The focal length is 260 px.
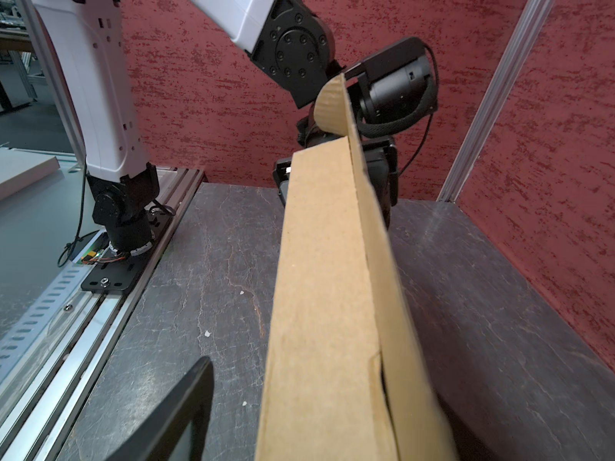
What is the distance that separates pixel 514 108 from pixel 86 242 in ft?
3.079

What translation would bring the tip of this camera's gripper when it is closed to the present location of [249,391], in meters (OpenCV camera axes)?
(-0.065, 0.133, 0.218)

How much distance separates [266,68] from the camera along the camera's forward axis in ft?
0.767

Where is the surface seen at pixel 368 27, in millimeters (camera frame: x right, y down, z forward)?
(130, -413, 558)

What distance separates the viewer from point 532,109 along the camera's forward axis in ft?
1.887

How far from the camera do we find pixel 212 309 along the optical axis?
38.9 cm

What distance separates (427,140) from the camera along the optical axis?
28.18 inches

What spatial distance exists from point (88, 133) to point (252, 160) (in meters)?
0.421

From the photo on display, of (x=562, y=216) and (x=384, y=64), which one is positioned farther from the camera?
(x=562, y=216)

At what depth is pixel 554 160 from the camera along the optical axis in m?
0.527

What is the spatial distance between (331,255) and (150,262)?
43.9 cm

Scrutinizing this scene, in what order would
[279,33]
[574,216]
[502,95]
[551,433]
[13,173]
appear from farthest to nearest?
[502,95], [13,173], [574,216], [551,433], [279,33]

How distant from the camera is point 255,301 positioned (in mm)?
411

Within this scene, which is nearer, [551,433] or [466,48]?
[551,433]

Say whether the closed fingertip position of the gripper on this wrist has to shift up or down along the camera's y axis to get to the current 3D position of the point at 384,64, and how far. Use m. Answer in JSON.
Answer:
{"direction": "up", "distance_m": 0.187}

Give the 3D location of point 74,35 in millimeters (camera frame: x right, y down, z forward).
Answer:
(-240, -187, 251)

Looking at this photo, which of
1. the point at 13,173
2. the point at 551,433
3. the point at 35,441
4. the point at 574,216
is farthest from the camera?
the point at 13,173

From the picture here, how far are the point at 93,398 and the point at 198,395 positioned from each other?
12.37 inches

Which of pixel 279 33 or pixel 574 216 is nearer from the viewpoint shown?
pixel 279 33

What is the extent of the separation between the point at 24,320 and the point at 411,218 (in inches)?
28.88

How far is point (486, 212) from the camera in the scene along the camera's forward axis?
2.250 ft

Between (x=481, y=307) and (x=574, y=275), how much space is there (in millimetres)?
182

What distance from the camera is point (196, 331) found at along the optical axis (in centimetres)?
36.0

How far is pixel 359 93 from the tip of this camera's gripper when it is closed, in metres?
0.243

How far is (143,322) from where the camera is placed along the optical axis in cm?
35.8

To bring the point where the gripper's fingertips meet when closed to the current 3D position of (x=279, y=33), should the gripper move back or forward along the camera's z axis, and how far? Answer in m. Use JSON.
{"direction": "forward", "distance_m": 0.123}

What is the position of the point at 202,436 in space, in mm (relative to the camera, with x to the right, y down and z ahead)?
(-35, 63, 85)
